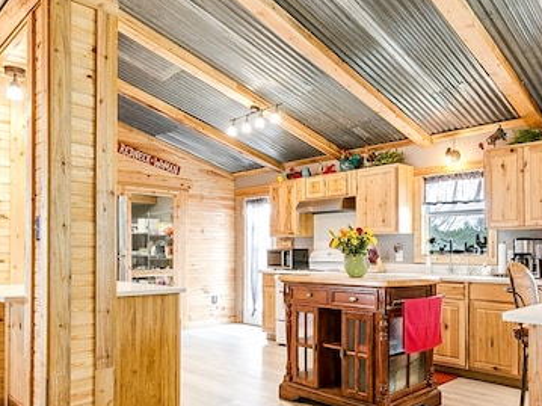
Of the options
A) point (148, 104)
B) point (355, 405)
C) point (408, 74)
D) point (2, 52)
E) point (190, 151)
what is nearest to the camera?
point (355, 405)

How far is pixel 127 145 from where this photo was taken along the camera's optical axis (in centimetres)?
743

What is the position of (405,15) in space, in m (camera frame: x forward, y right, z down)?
(3.75, 1.10, -1.50)

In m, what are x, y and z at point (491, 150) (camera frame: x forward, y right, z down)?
(4.52, 2.27, -0.55)

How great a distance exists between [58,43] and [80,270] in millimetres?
1173

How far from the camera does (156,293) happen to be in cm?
320

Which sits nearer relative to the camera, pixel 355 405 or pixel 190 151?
pixel 355 405

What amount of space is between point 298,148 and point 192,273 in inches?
106

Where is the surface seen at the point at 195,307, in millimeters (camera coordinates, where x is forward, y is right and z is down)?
(7694, -1190, 1710)

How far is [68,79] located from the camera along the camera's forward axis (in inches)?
105

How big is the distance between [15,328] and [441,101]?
4.28m

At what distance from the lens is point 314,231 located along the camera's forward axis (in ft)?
23.0

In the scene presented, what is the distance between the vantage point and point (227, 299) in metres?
8.10

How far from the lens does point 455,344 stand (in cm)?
431

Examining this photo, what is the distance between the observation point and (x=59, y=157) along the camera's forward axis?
103 inches

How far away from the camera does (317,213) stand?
679 cm

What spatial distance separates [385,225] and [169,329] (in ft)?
10.3

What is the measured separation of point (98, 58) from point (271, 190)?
456cm

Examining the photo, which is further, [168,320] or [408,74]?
[408,74]

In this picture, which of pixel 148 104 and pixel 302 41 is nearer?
pixel 302 41

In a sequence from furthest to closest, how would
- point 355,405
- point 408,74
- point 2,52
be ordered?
1. point 408,74
2. point 2,52
3. point 355,405

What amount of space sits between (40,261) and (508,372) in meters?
3.77

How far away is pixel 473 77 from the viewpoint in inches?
168
